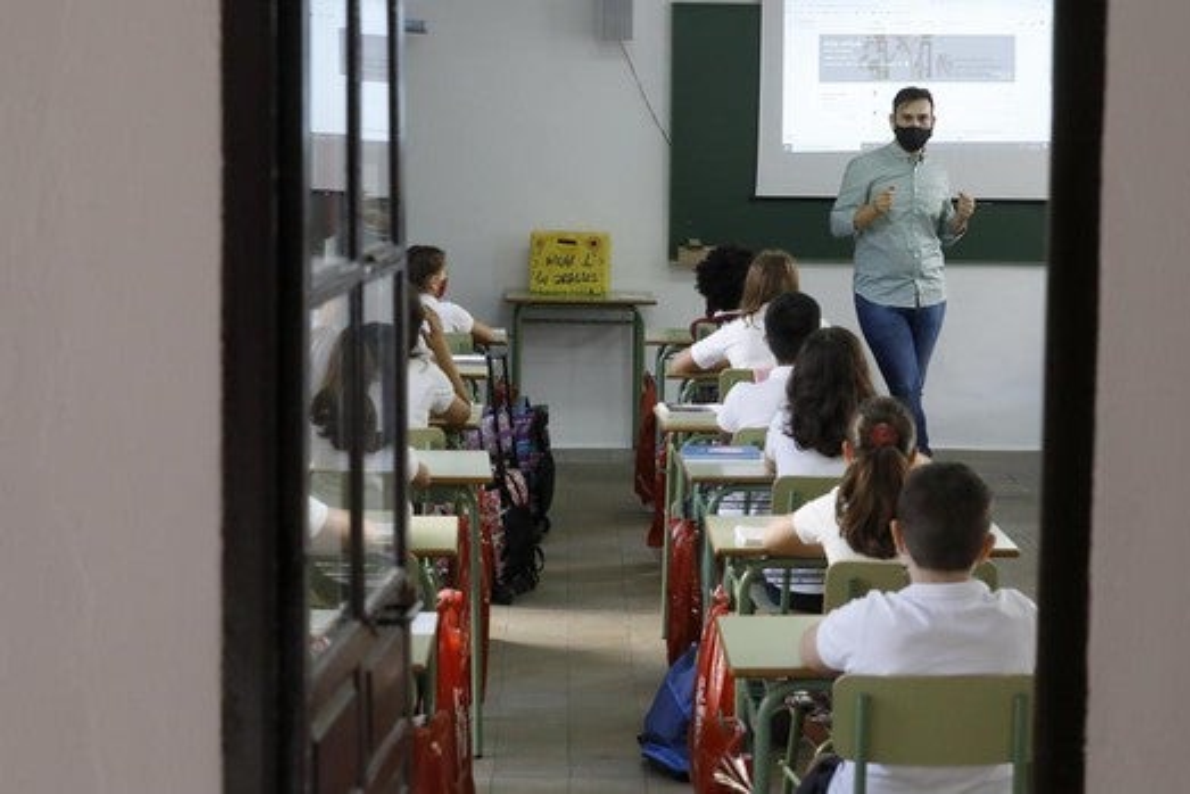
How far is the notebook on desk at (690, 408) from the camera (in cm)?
701.2
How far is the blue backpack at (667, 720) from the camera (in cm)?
543.4
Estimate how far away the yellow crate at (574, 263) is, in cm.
1018.0
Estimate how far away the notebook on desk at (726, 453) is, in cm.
606.6
